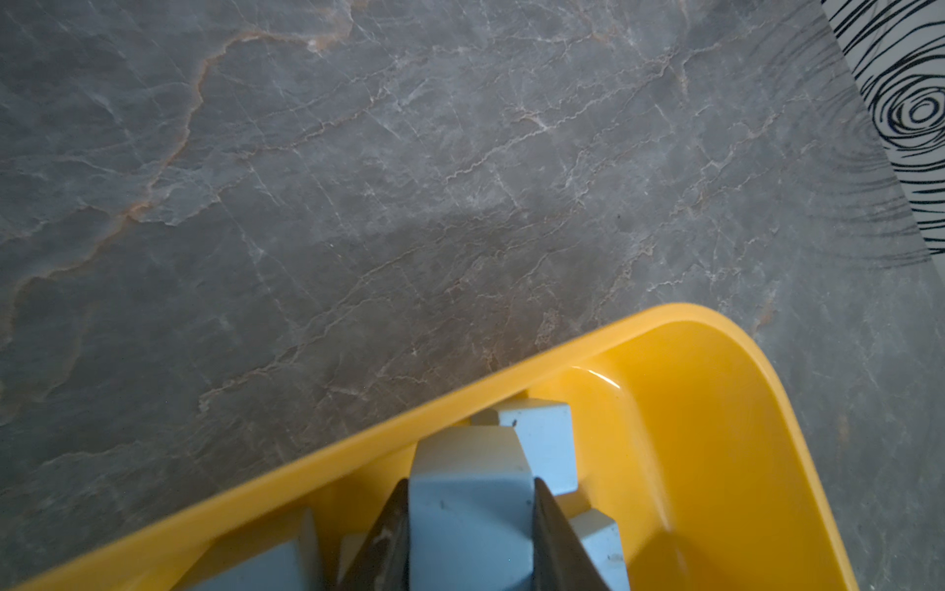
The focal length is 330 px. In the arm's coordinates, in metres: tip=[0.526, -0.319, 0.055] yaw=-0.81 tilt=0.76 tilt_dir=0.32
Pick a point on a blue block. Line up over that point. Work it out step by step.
Blue block: at (468, 510)
Going straight down, the gripper lands at: (470, 485)
Offset right in the picture ~ -0.007 m
Offset up in the picture ~ 0.000 m
Picture right, in the arm's axes = (cos(yaw), sin(yaw)) = (cos(-0.81), sin(-0.81)) = (0.689, -0.724)
Picture up, in the arm's axes = (-sin(yaw), cos(yaw)) = (0.724, 0.689)
Move = offset right * picture right + offset up * picture up = -0.007 * (0.689, -0.724) + 0.000 * (0.724, 0.689) = (-0.005, 0.005) m
Target = tip + move = (0.526, -0.319) + (-0.005, 0.005) = (0.521, -0.314) m
Length of the move = sqrt((-0.005)**2 + 0.005**2) = 0.007 m
Already lined up (within 0.02 m)? 0.007 < 0.02, so yes
